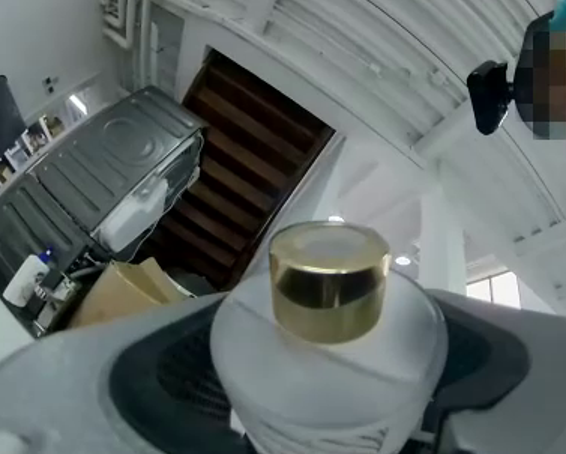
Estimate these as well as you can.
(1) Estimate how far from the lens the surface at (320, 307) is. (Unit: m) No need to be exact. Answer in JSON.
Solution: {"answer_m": 0.08}
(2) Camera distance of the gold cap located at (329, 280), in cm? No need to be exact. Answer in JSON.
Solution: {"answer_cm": 8}
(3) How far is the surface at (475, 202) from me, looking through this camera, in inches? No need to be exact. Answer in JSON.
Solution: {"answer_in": 72}
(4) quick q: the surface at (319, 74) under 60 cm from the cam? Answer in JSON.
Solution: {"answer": false}
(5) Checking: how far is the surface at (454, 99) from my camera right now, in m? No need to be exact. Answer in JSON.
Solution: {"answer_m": 1.25}
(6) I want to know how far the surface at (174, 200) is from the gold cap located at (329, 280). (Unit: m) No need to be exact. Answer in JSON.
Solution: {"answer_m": 1.69}
